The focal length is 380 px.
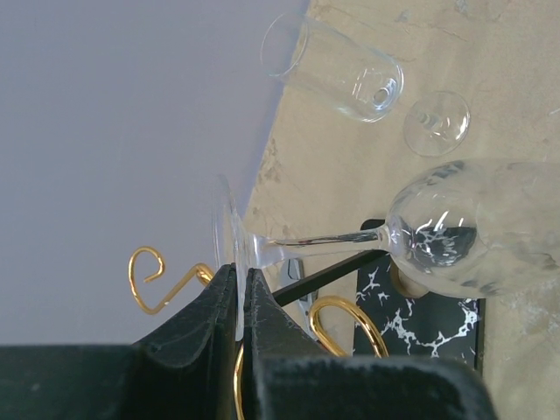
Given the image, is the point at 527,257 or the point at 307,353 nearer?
the point at 307,353

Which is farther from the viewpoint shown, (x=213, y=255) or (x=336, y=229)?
(x=213, y=255)

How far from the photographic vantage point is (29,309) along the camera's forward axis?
49.6 centimetres

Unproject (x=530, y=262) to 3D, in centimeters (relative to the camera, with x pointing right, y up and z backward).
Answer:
(11.5, -2.4, -17.6)

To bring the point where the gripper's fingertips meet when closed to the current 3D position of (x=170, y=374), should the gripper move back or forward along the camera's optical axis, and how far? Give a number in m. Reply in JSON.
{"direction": "back", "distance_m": 0.107}

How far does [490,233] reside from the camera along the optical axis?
6.86 inches

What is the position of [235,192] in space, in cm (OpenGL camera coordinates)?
(-7.7, 3.1, -64.6)

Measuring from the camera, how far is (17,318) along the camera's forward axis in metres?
0.490

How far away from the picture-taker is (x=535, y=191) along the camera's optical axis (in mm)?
181

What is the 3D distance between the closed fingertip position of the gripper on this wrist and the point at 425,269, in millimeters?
93

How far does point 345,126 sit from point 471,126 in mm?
165

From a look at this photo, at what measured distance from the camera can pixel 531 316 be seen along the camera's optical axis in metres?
0.354

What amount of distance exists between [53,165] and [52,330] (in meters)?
0.249

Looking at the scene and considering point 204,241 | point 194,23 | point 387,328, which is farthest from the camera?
point 204,241

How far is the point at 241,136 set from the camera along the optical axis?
0.613 meters

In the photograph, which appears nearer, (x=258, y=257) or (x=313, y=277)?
(x=258, y=257)

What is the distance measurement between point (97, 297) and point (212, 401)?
22.07 inches

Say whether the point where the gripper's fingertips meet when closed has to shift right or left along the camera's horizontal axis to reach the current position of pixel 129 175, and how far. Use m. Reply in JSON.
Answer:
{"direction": "left", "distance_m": 0.196}

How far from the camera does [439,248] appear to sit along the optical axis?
182 millimetres

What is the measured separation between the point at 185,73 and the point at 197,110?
2.13 inches

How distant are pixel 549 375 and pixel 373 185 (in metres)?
0.259

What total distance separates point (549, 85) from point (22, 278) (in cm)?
63.6

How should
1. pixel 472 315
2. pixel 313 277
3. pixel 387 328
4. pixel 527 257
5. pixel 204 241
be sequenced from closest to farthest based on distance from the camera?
pixel 527 257, pixel 313 277, pixel 472 315, pixel 387 328, pixel 204 241

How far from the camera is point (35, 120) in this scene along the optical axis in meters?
0.419

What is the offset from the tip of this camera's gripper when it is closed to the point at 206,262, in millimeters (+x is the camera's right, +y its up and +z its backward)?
(-116, -67, -517)

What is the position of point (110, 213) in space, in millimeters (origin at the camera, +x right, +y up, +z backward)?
(-240, -6, -519)

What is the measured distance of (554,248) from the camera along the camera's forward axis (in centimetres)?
17.5
